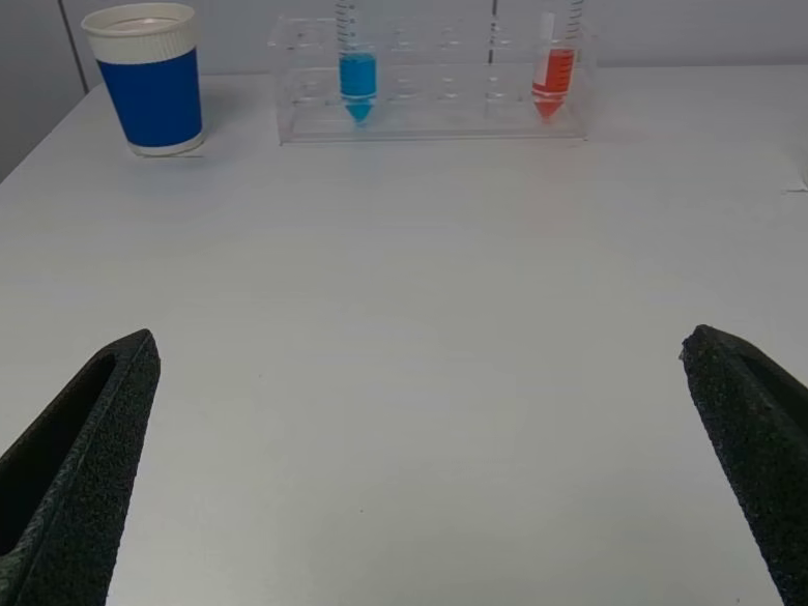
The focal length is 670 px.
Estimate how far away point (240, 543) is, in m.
0.247
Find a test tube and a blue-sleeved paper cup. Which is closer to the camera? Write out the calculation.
Test tube: at (357, 65), depth: about 50.5 cm
Blue-sleeved paper cup: at (141, 34), depth: about 44.0 cm
Depths: 44.0 < 50.5
Closer to the camera: blue-sleeved paper cup
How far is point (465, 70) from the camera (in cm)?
53.2
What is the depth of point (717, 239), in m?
0.399
